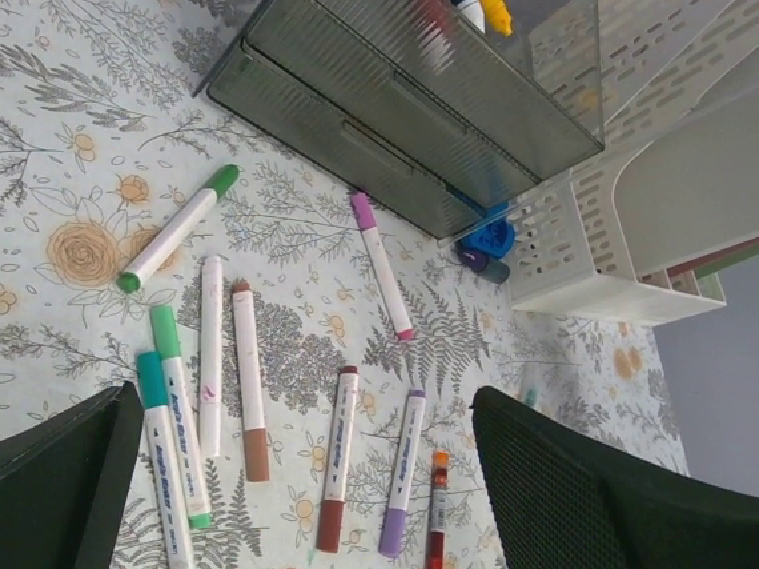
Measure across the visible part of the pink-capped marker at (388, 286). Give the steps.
Physical size ≈ 12.5 cm
Edge pixels: (356, 192), (407, 339)
Apparent size = √((407 − 356)² + (339 − 192)²) = 156 px
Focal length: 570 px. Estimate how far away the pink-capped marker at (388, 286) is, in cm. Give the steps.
Depth = focal length × physical size / apparent size = 570 × 12.5 / 156 = 45.7 cm
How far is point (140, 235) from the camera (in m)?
0.34
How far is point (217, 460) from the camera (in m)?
0.33
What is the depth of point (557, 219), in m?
0.53
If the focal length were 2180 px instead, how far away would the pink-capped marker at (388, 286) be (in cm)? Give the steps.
Depth = focal length × physical size / apparent size = 2180 × 12.5 / 156 = 174.7 cm
